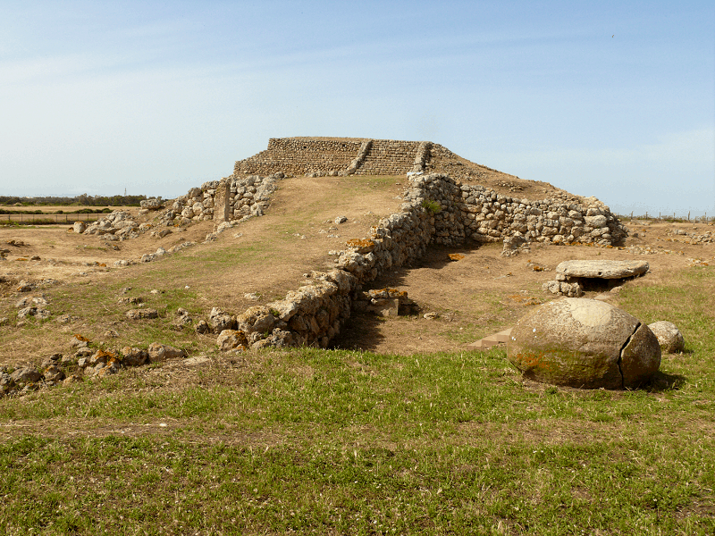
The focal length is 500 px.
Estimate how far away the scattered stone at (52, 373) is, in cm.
853.1
